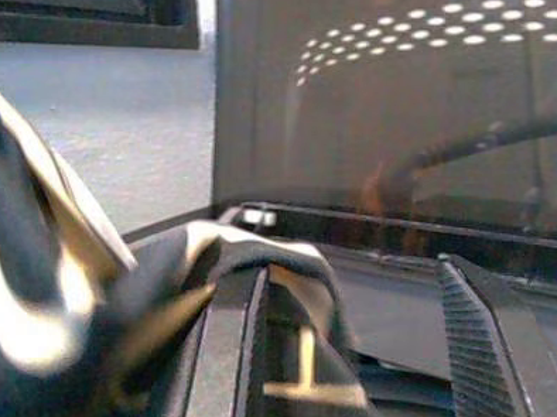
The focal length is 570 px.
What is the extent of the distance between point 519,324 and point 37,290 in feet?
0.236

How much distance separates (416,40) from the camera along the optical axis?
0.349 m

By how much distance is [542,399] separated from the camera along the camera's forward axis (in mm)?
69

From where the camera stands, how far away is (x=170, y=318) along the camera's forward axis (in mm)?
85

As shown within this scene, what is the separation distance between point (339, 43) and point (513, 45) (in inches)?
4.57

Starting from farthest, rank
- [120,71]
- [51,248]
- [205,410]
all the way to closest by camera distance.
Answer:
[120,71], [51,248], [205,410]

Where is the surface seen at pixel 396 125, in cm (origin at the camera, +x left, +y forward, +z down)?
(-7.7, 36.7, -5.4)

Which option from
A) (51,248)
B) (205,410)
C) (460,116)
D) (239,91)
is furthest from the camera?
(239,91)

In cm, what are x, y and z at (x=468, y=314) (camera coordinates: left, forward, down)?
(-3.0, 9.0, 1.7)

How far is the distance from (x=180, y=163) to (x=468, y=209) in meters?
0.365

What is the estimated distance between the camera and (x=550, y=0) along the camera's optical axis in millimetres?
298

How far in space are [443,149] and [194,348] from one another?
0.987 feet

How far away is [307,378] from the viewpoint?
0.106m

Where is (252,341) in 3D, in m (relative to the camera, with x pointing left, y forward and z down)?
(0.003, 0.077, 0.018)

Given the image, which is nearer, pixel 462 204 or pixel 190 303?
pixel 190 303

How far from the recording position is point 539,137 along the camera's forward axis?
0.312 m

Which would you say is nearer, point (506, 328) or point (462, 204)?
point (506, 328)

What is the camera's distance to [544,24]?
302mm

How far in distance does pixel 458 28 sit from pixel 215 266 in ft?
0.955

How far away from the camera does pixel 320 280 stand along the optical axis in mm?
116

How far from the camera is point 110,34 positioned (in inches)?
21.36

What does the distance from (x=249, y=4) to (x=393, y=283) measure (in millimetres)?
232

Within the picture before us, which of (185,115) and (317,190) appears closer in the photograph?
(317,190)
